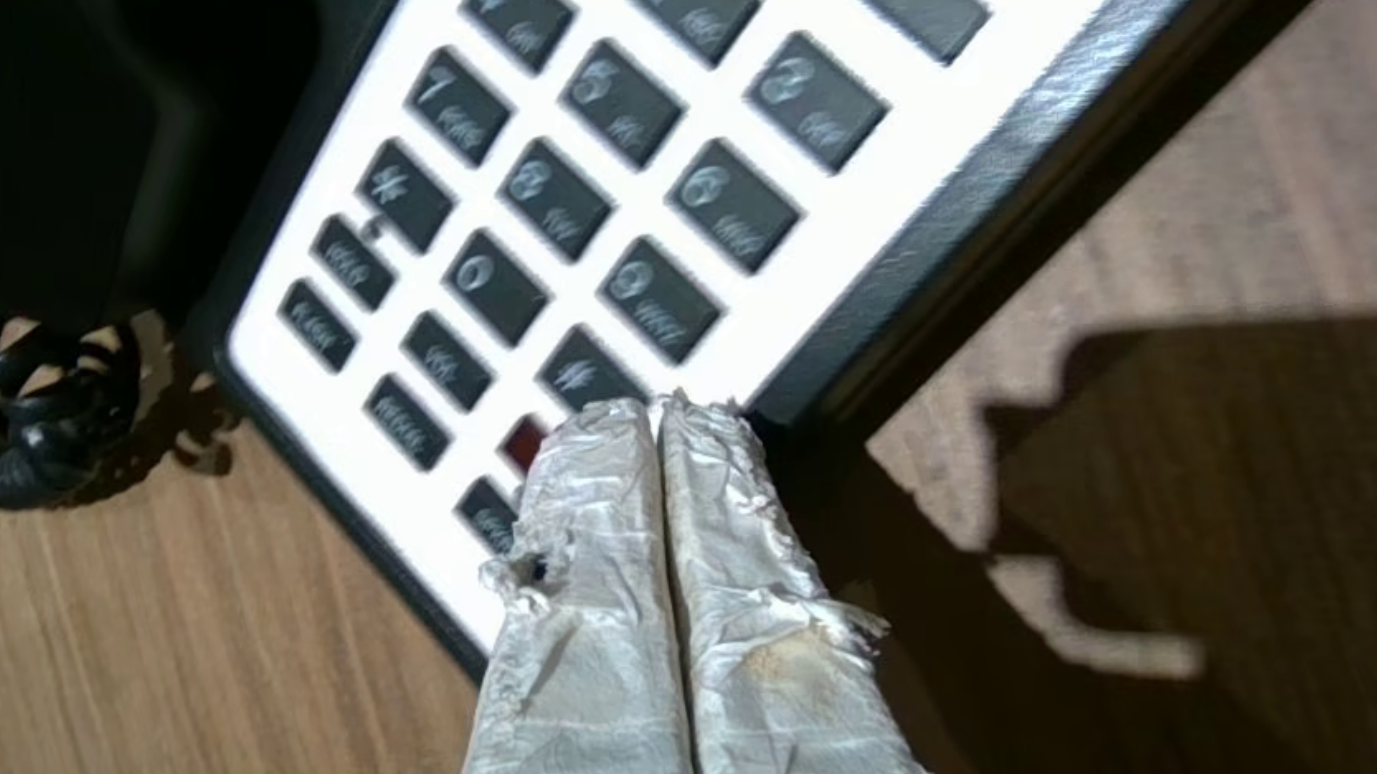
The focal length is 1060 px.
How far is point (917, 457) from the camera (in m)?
0.164
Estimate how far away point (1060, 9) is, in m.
0.108
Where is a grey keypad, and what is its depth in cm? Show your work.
Pixel: (743, 217)
Edges: (689, 167), (776, 245)
Size in pixels = sqrt((776 - 689)^2 + (245 - 167)^2) = 117 px
Actual size ≈ 1.4 cm
Distance from the camera = focal length * actual size / size in pixels = 1060 * 1.4 / 117 = 12.7 cm
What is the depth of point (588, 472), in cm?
10.5
